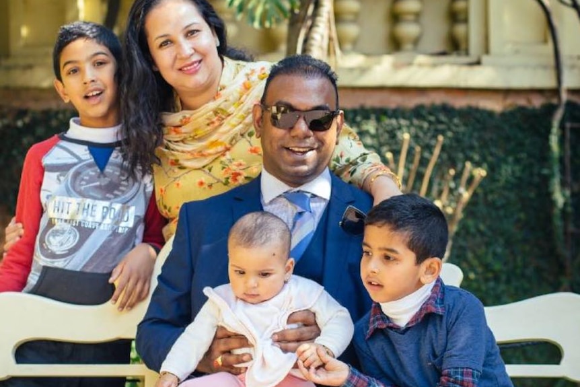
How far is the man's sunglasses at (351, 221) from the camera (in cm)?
348.6
